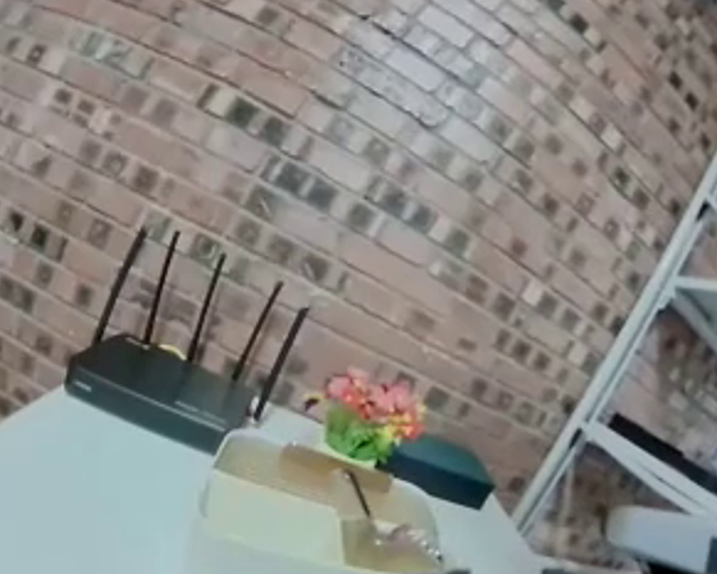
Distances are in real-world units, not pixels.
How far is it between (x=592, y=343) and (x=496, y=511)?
45.7cm

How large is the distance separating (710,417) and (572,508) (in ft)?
1.919

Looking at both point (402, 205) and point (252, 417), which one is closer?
point (252, 417)

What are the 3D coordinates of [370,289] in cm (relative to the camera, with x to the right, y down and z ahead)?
(2.2, 0.4, 72.8)

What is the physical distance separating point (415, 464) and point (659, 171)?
89.4cm

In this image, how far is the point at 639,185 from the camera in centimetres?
73.3

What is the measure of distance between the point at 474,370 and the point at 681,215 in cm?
68.8

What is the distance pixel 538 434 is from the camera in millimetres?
754

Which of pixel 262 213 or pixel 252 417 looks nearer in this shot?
pixel 252 417

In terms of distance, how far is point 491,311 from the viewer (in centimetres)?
73.7

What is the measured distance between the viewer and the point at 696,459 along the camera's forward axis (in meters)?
0.781

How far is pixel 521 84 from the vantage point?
28.22 inches

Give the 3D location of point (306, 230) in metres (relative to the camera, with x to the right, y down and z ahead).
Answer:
(-0.094, -0.103, 0.718)

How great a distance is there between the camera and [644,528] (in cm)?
12.0

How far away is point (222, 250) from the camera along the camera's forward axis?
28.04 inches

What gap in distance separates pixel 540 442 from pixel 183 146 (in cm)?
97.0

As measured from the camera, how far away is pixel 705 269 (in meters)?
0.745

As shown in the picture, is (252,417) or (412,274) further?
(412,274)

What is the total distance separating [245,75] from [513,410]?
864 millimetres

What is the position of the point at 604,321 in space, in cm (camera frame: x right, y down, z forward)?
(56.8, 5.7, 74.6)

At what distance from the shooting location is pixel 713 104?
0.727m
